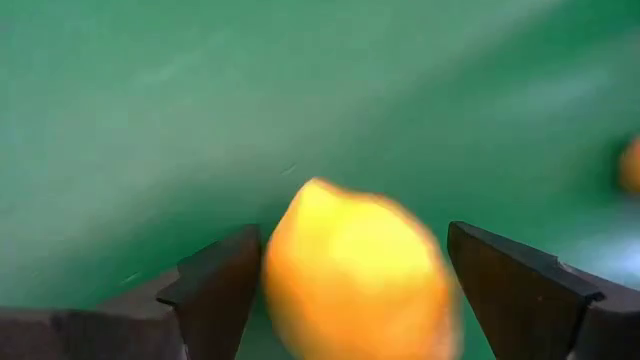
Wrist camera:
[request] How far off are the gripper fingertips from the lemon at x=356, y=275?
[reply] My estimate: 20 mm.
